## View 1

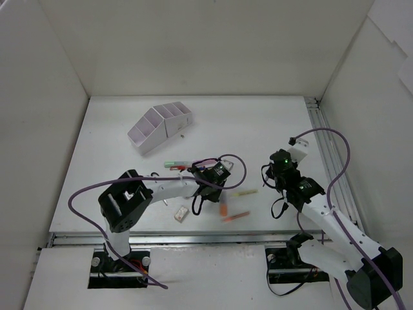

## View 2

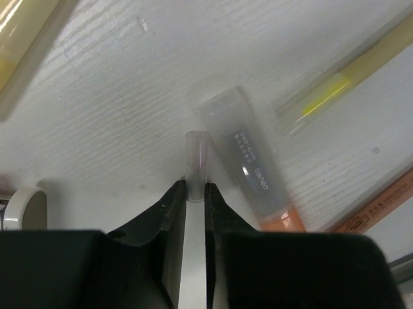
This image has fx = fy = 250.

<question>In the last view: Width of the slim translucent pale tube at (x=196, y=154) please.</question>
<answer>0.5 inches</answer>
